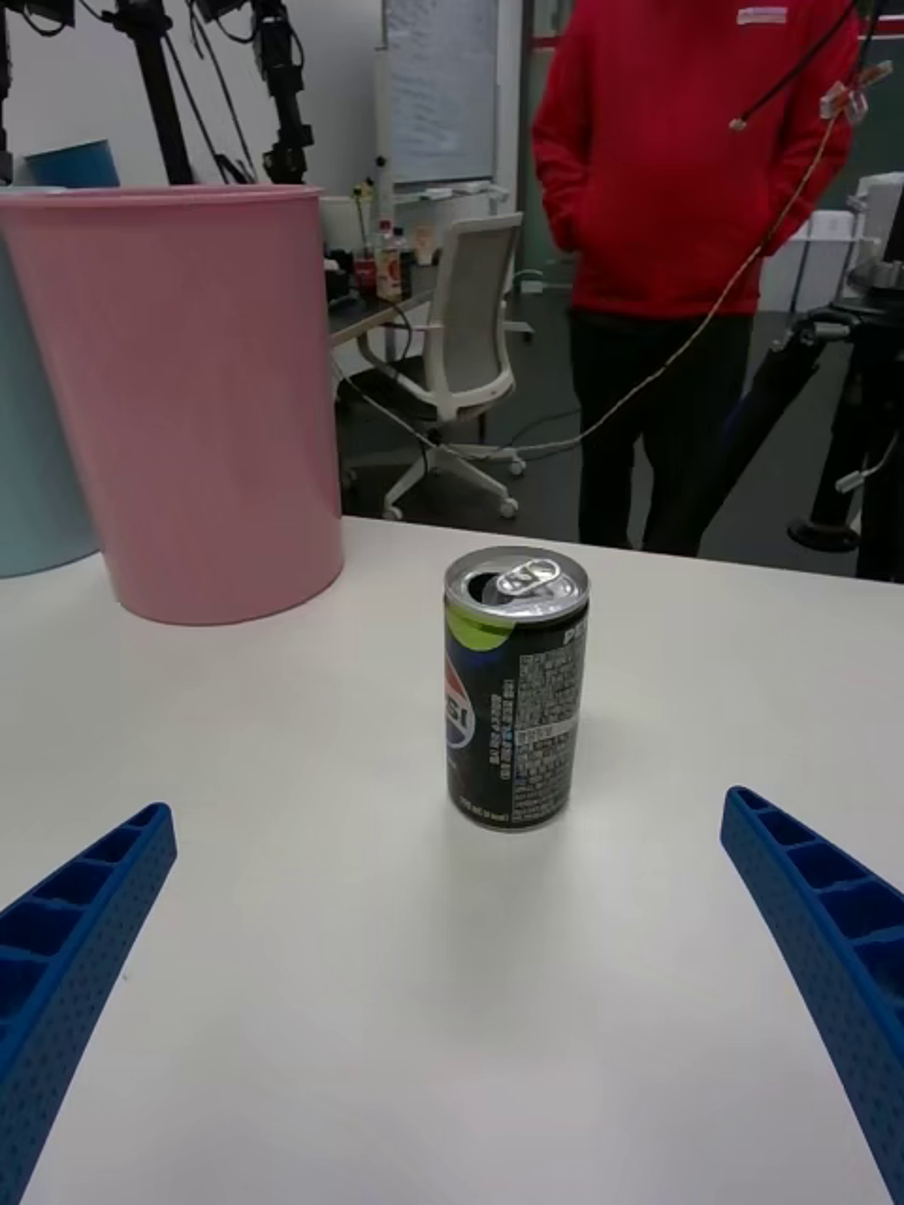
Q: Give an estimate of the overall length of the can near (515, 690). (in cm)
A: 11.3 centimetres
Q: With the gripper opened to 10 centimetres, will the can near (515, 690) fit between the fingers?
A: yes
Q: From the camera, how far is the can near (515, 690), in cm?
A: 26.1 centimetres
